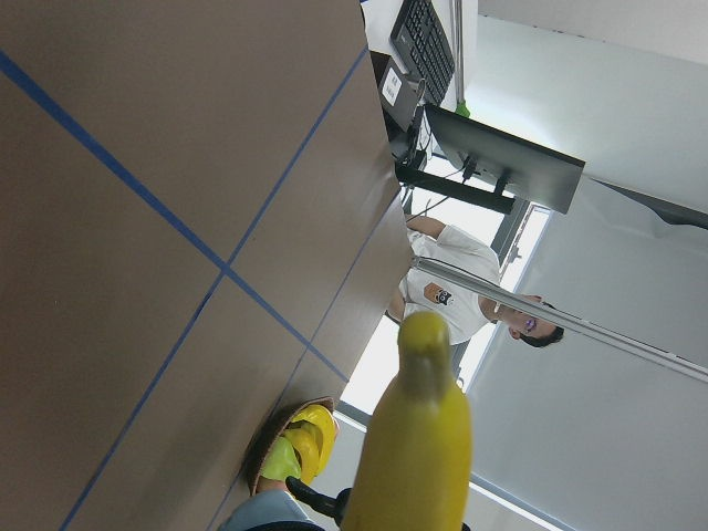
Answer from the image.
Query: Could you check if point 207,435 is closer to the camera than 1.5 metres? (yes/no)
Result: yes
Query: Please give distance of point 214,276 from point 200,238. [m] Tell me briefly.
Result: Point 200,238 lies at a distance from point 214,276 of about 0.067 metres.
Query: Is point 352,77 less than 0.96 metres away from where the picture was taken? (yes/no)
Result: yes
